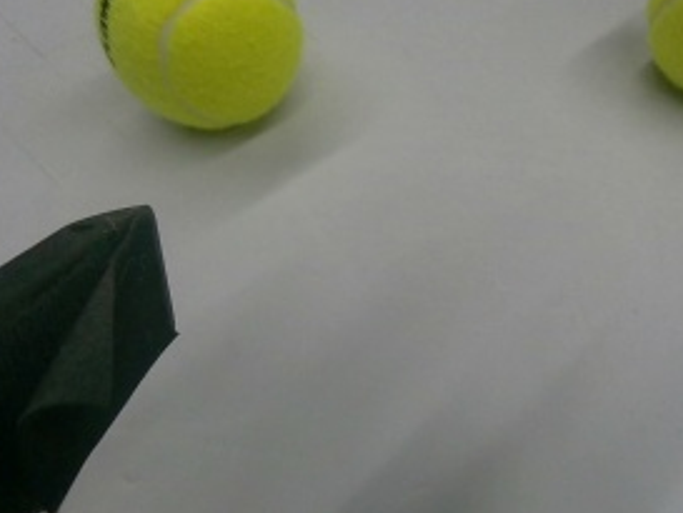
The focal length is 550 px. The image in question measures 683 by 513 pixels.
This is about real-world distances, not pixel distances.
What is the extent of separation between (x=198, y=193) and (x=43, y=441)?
0.141 metres

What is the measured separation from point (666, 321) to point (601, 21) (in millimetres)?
159

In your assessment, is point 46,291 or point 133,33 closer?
point 46,291

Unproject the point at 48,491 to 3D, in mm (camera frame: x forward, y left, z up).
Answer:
(66, 33, -27)

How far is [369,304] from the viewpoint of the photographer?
6.68 inches

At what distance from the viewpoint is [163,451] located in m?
0.150

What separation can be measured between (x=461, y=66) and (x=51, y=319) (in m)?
0.205

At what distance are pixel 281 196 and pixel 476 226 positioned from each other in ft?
0.227

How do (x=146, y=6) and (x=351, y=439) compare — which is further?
(x=146, y=6)

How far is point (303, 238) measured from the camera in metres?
0.185

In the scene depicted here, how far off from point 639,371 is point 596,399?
1.7cm

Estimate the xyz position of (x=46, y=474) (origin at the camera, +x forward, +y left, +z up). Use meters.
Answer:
(0.065, 0.033, -0.024)

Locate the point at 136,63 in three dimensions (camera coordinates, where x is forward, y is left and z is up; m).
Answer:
(0.178, 0.063, 0.060)

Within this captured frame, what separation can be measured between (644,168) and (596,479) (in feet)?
0.390

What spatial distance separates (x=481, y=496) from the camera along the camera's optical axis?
0.136m

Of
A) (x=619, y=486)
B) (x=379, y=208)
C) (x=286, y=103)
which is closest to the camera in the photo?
(x=619, y=486)

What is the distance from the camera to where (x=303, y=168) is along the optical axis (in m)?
0.203

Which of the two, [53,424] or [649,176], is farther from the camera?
[649,176]

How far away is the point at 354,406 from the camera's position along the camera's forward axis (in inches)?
5.98

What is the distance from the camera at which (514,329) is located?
0.161m

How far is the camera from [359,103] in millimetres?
220

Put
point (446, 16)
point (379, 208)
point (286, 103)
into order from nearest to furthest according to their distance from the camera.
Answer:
point (379, 208) → point (286, 103) → point (446, 16)

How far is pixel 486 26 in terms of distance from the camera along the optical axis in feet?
0.803
